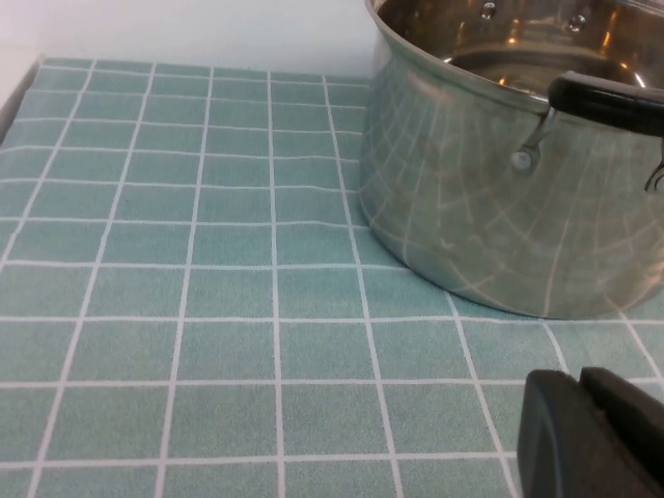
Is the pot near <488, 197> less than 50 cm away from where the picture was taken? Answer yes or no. yes
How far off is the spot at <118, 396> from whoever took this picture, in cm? About 29.4 cm.
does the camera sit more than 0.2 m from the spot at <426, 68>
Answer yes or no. yes
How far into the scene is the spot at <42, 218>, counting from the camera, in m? Maybe 0.392 m.
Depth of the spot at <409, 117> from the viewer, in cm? The spot at <409, 117> sits about 31.9 cm away.
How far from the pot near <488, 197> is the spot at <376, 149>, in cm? I'd say 8.2 cm.
